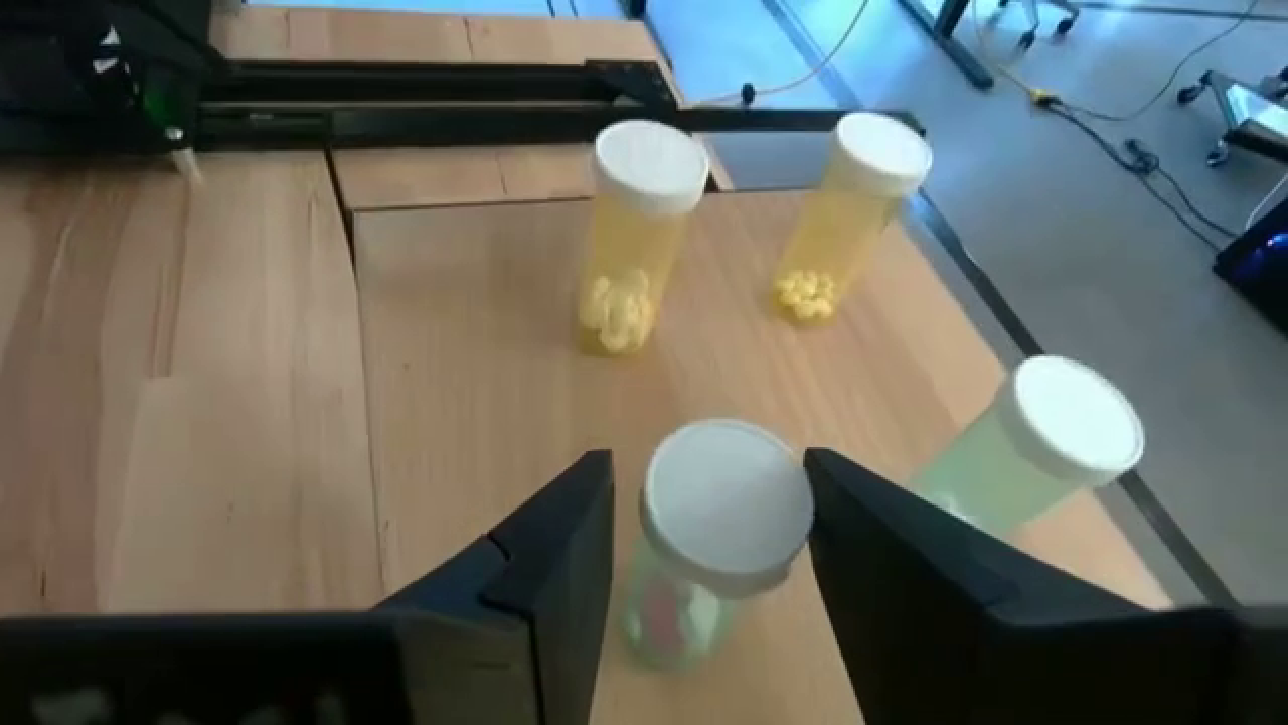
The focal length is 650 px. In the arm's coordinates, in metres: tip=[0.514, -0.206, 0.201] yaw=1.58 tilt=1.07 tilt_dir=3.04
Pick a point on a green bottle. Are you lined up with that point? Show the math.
Green bottle: at (705, 540)
Where the gripper would land if lowered straight down: (720, 473)
Gap right in the image ≈ -0.005 m
Gap up in the image ≈ -0.016 m
Image right, in the arm's axes = (cos(yaw), sin(yaw)) = (cos(1.58), sin(1.58)) = (-0.009, 1.000)
Image up, in the arm's axes = (-sin(yaw), cos(yaw)) = (-1.000, -0.009)
Move = gap right * image right + gap up * image up = -0.005 * (-0.009, 1.000) + (-0.016) * (-1.000, -0.009) = (0.016, -0.005) m
Goal = tip + move = (0.514, -0.206) + (0.016, -0.005) = (0.530, -0.211) m
Distance to move = sqrt(0.016^2 + (-0.005)^2) = 0.017 m
Lined up (within 0.02 m)? 0.017 < 0.02, so yes
